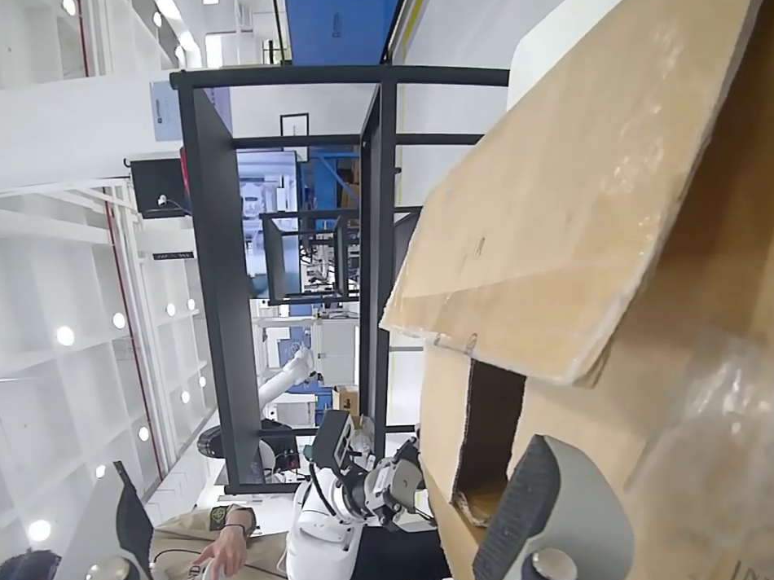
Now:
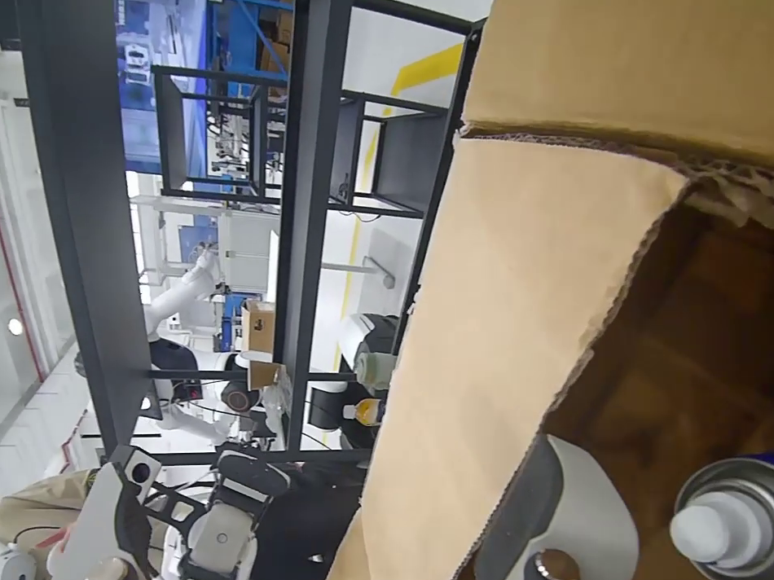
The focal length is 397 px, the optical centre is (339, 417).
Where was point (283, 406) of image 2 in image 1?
[369, 447]
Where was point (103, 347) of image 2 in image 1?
[233, 399]
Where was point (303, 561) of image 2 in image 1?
out of view
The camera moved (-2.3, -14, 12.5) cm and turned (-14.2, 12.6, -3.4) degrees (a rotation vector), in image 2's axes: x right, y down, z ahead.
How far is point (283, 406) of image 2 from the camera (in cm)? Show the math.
Match in image 1: (369, 447)
Lens distortion: small
Without the rotation = (369, 447) rotated by (14.2, -12.6, 3.4) degrees = (282, 346)
Parallax in y = 346 - 406 = -60 px
Pixels from centre = 346 - 417 = -71 px
Depth = (focal length * move down - pixels from centre * move ahead) / parallax = (397 * (-14) - (-71) * 12.5) / (-60) = (-5558 - (-887.5)) / (-60) = -4670.5 / (-60) = 77.8 cm
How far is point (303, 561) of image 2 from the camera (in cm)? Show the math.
Match in image 1: out of view, so can't triangulate
Depth ~ 80.8 cm
